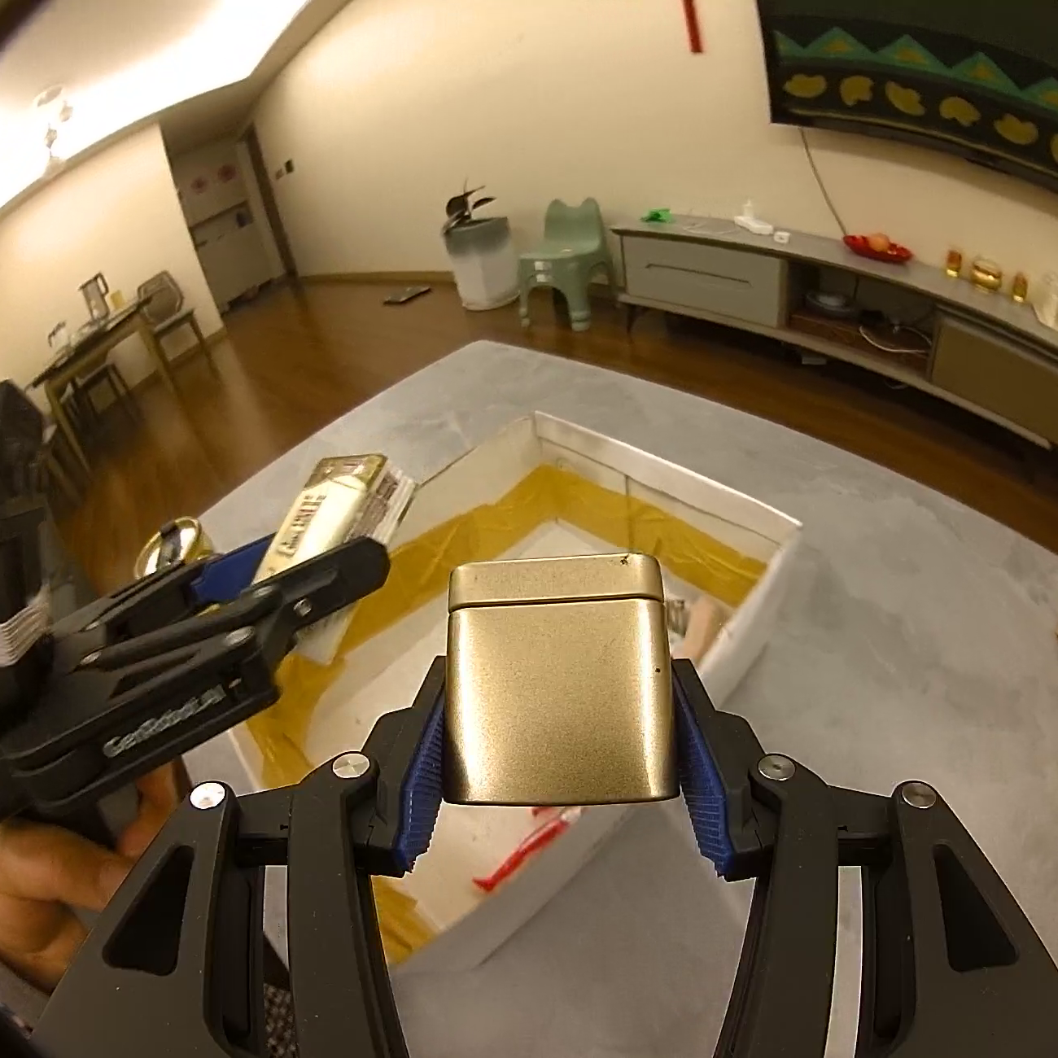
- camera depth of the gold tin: 0.096 metres
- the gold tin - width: 0.046 metres
